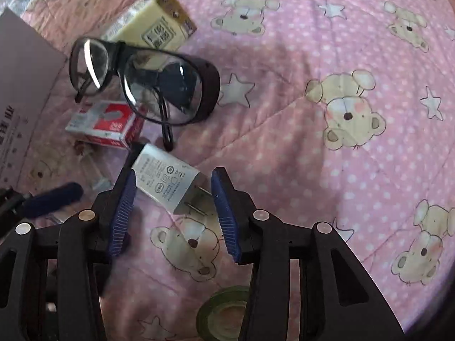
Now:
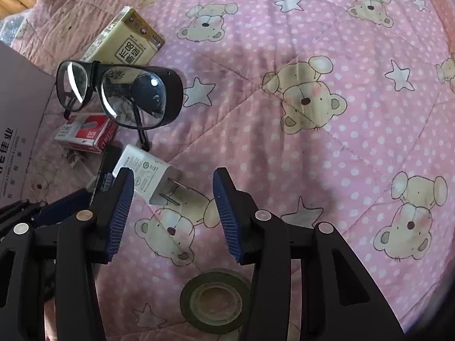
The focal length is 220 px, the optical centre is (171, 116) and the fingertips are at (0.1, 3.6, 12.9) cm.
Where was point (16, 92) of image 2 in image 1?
[22, 68]
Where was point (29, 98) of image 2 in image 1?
[35, 75]
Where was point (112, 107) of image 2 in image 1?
[133, 96]
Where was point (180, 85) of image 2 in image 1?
[217, 80]
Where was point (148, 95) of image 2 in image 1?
[177, 86]
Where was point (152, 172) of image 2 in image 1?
[178, 179]
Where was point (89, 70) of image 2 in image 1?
[112, 50]
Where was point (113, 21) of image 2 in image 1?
out of view
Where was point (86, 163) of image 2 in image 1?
[94, 157]
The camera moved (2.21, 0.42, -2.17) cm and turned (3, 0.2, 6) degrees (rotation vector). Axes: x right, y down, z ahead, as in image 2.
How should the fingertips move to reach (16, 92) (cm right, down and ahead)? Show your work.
Same point in image 1: (22, 68)
Lens distortion: too large to triangulate
Depth ≈ 25.0 cm
Right of the camera ≈ -21.6 cm
Down from the camera ≈ -3.3 cm
From the fingertips = (right, down, depth) - fingertips = (-21.6, -3.3, 25.0) - (0.1, 3.6, 12.9) = (-21.7, -6.9, 12.1) cm
Between the fingers? no
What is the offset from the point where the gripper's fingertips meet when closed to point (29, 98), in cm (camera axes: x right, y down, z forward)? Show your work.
Same point in image 1: (35, 75)
Lens distortion: too large to triangulate
Depth ≈ 26.9 cm
Right of the camera ≈ -20.6 cm
Down from the camera ≈ -2.6 cm
From the fingertips = (right, down, depth) - fingertips = (-20.6, -2.6, 26.9) - (0.1, 3.6, 12.9) = (-20.7, -6.2, 14.0) cm
Between the fingers? no
